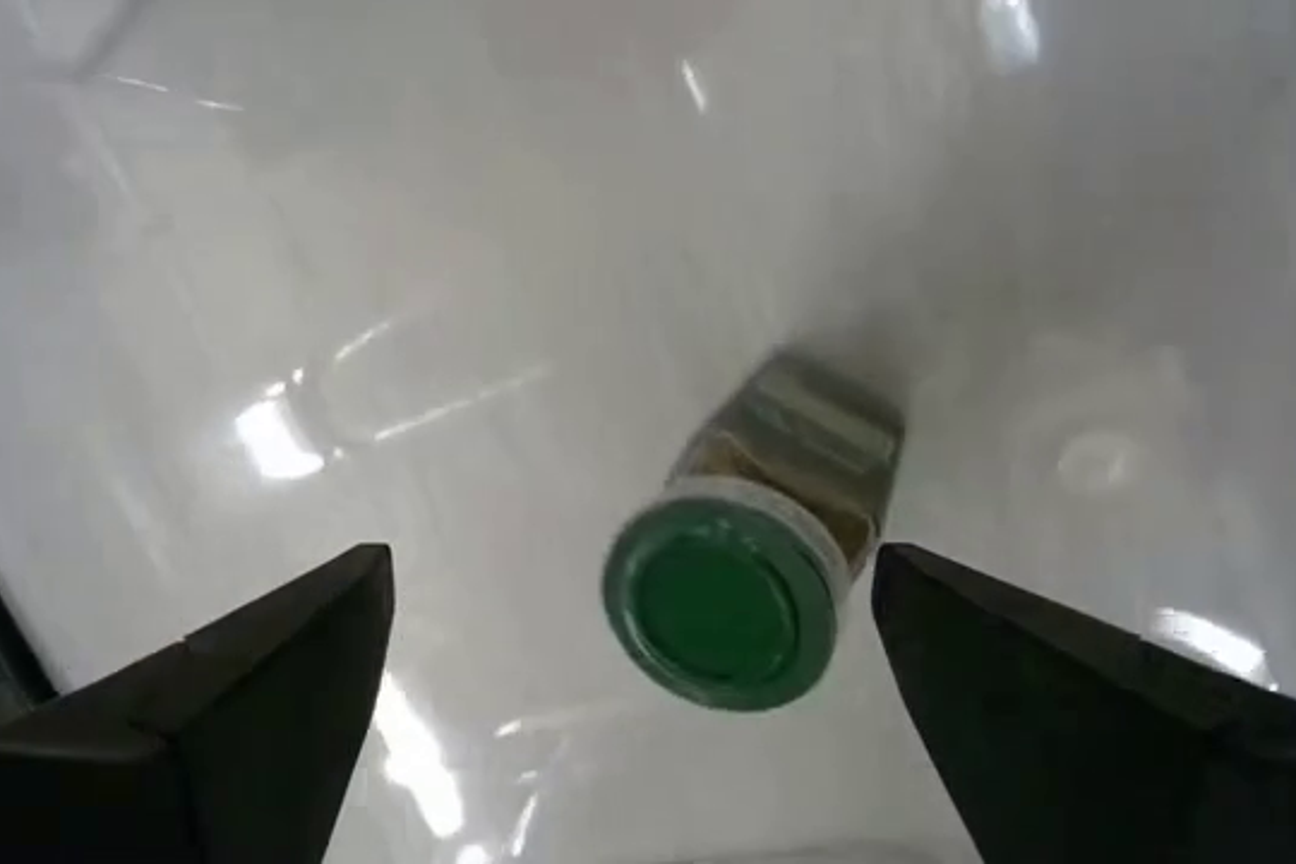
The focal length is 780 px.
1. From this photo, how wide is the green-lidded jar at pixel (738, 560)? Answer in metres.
0.037 m
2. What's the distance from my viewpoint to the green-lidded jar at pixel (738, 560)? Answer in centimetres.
13.4 cm
